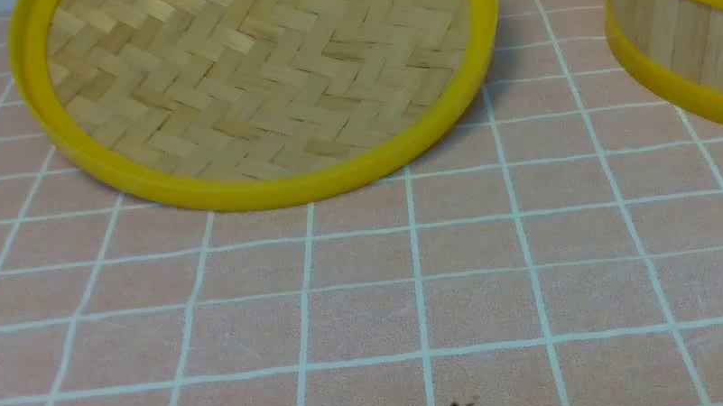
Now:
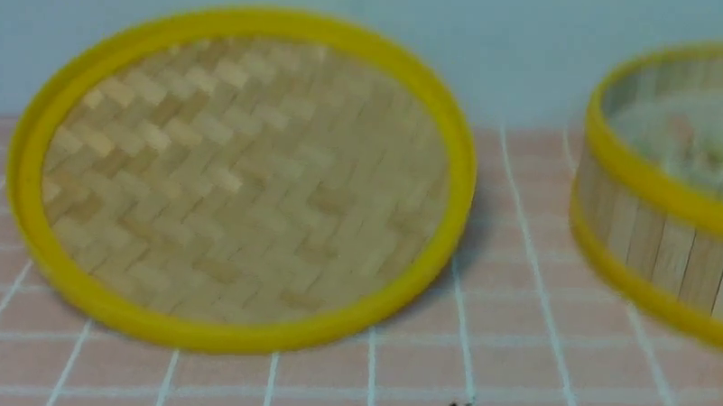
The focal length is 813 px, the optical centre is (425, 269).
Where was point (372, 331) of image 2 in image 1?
[406, 169]
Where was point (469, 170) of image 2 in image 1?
out of view
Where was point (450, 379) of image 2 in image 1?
[494, 206]
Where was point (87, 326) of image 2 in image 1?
[118, 199]
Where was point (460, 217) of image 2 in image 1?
[486, 42]
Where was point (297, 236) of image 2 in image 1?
[318, 87]
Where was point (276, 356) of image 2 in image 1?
[312, 206]
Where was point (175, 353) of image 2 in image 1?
[210, 214]
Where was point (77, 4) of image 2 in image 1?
out of view
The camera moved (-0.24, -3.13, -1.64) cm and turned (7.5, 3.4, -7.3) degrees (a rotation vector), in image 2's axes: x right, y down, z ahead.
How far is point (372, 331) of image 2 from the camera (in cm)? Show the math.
Same point in image 1: (406, 169)
Lens distortion: small
With the camera's turn undone = (406, 169) rotated by (-7.5, -3.4, 7.3) degrees = (364, 271)
Disparity in y = 271 - 331 = -60 px
Pixels from centre = 271 - 269 = 2 px
Depth = (focal length · move down - pixels from centre · move ahead) / disparity = (813 · (-3.13) - 2 · (-1.64)) / (-60) = (-2544.69 - (-3.28)) / (-60) = -2541.41 / (-60) = 42.4 cm
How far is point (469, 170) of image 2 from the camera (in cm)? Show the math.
Same point in image 1: out of view, so can't triangulate
Depth by eye ≈ 49.0 cm
